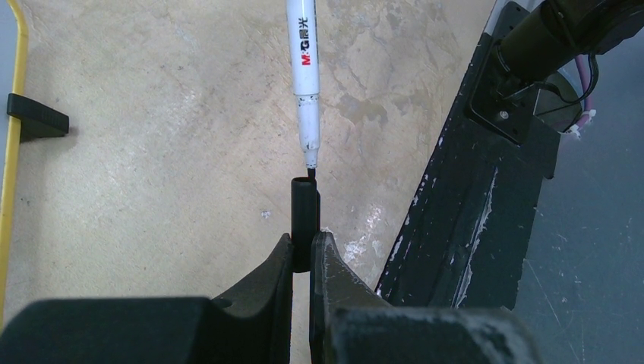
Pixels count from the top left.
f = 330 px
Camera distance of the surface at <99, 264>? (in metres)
0.194 metres
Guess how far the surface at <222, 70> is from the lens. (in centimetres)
26.2 centimetres
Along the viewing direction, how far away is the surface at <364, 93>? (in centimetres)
29.8 centimetres
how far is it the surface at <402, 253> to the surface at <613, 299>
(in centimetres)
21.6 centimetres
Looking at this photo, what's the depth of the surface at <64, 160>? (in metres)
0.207 metres
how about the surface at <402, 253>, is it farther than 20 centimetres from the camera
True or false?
True
